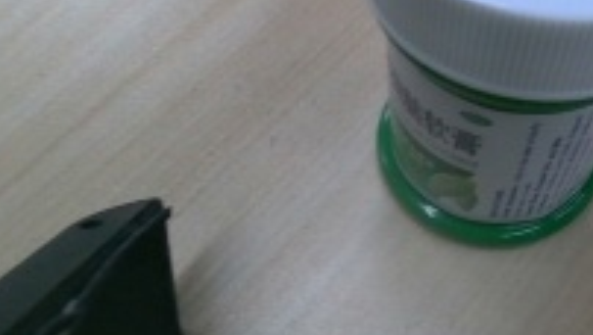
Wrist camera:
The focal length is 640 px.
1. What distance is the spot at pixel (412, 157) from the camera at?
94 mm
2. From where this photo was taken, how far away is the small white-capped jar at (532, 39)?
59 mm
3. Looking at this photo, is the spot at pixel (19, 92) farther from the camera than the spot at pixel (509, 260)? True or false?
true
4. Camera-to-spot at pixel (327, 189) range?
111 mm
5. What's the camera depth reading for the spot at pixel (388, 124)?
110 mm
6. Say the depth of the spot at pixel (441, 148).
84 mm
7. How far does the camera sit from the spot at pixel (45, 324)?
65 mm
